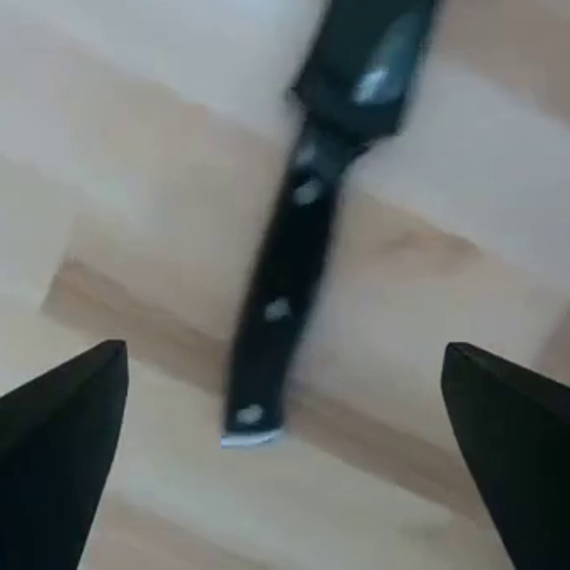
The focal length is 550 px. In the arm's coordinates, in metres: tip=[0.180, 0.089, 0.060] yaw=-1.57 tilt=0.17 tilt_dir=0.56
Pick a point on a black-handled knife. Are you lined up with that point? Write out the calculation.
Black-handled knife: at (310, 218)
Going straight down, the gripper lands at: (288, 288)
Error right in the image ~ 0.006 m
Error up in the image ~ 0.022 m
Image right, in the arm's axes = (cos(yaw), sin(yaw)) = (cos(-1.57), sin(-1.57)) = (0.001, -1.000)
Image up, in the arm's axes = (-sin(yaw), cos(yaw)) = (1.000, 0.001)
Move = error right * image right + error up * image up = 0.006 * (0.001, -1.000) + 0.022 * (1.000, 0.001) = (0.022, -0.006) m
Goal = tip + move = (0.180, 0.089) + (0.022, -0.006) = (0.202, 0.083) m
Distance to move = sqrt(0.022**2 + (-0.006)**2) = 0.023 m
Lined up (within 0.02 m)? 0.023 >= 0.02, so no
